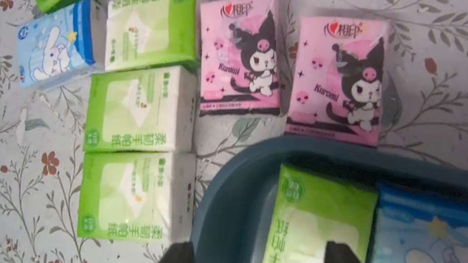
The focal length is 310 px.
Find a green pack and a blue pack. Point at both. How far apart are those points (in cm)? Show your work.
Green pack: at (324, 210), depth ≈ 16.2 cm
Blue pack: at (61, 40), depth ≈ 23.9 cm
Offset across the image ≈ 21.0 cm
Depth offset = 23.9 − 16.2 = 7.7 cm
Distance = √(offset across the image² + depth offset²) = √(21.0² + 7.7²) = 22.4 cm
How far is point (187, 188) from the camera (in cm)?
20.8
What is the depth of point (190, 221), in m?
0.210
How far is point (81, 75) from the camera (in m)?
0.250
